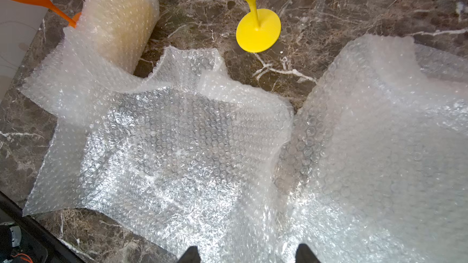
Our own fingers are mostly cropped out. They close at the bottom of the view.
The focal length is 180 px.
measured depth of the bubble wrap sheet at column 381, row 184: 22 cm
left or right from the gripper to the bubble wrap sheet at column 381, row 184: Right
